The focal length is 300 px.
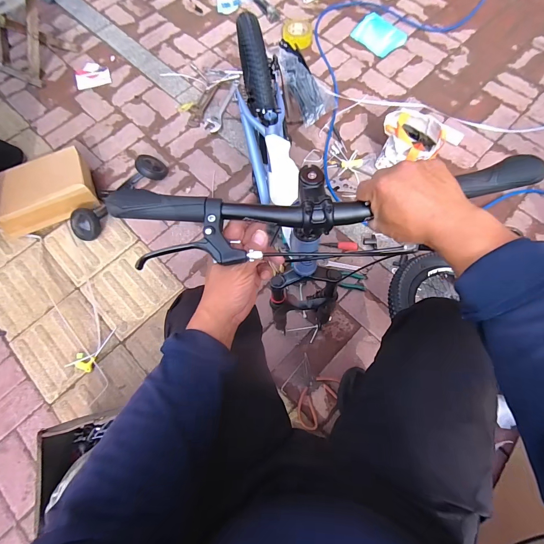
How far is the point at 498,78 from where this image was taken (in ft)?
4.164

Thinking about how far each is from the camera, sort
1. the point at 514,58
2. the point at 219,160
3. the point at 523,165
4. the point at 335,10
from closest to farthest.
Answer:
1. the point at 523,165
2. the point at 219,160
3. the point at 514,58
4. the point at 335,10

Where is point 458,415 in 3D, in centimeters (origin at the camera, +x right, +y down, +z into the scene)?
(25.7, 19.7, 40.0)

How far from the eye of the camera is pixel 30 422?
33.97 inches

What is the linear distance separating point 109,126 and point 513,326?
153.0cm

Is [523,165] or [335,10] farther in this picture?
[335,10]

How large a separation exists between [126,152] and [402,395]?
1.298m

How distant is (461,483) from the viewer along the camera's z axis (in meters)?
0.373

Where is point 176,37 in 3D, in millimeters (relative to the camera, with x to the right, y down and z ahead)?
(-456, -1122, 1482)

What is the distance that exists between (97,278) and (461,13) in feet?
6.722

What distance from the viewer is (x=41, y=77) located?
1.425 metres

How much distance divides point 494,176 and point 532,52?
158.2 centimetres

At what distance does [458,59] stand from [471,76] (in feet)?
0.397

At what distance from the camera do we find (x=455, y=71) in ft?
4.270

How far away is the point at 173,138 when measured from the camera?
4.064 ft

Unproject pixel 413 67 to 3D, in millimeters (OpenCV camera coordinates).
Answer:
(622, -897, 1320)

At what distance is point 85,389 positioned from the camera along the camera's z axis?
87.9 cm

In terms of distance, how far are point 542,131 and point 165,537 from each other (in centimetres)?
167.0

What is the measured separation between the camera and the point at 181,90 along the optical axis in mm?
1342

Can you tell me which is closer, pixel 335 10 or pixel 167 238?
pixel 167 238

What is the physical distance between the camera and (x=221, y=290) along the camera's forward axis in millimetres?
369

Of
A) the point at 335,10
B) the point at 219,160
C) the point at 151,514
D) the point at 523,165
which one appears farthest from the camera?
the point at 335,10

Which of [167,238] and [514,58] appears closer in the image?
[167,238]
